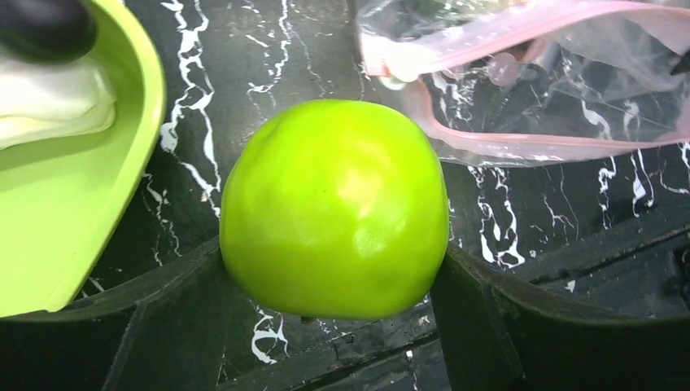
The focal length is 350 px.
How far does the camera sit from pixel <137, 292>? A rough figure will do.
8 cm.

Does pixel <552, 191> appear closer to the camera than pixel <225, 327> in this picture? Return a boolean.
False

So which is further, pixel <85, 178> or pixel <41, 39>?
Pixel <85, 178>.

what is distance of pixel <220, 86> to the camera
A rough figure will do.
26 cm.

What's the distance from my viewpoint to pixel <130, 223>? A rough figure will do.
25 cm.

